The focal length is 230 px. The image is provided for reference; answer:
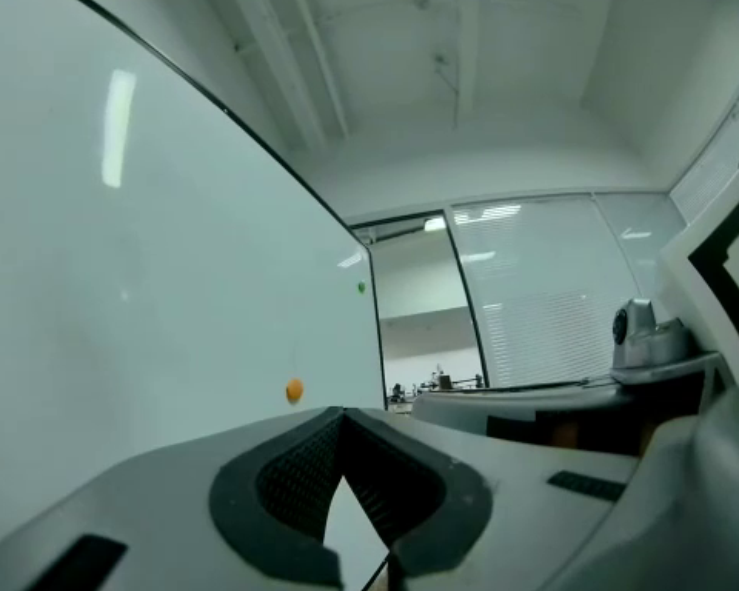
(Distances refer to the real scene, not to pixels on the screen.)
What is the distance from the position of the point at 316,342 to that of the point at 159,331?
0.261 metres

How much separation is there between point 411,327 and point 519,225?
1.910m

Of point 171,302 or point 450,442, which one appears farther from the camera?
point 171,302

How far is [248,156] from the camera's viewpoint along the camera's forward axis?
0.326 m

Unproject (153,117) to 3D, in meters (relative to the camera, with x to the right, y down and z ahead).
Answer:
(-0.254, -0.221, 0.167)

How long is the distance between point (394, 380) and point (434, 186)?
2319 millimetres

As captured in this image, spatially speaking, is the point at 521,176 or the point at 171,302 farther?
the point at 521,176

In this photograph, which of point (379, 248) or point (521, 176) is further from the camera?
point (379, 248)

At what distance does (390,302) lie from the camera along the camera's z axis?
3.169 m

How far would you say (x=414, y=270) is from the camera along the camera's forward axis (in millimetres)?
3138

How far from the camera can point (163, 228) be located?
0.598 ft

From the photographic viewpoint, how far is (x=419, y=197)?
5.327ft

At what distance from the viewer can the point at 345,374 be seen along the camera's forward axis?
46.5 centimetres

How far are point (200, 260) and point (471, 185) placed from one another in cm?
184.6

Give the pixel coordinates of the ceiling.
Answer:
[461, 42]

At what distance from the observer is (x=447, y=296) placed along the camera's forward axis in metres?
2.932

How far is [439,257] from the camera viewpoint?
306.8 cm

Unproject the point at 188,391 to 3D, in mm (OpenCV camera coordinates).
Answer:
(-173, 95, 176)
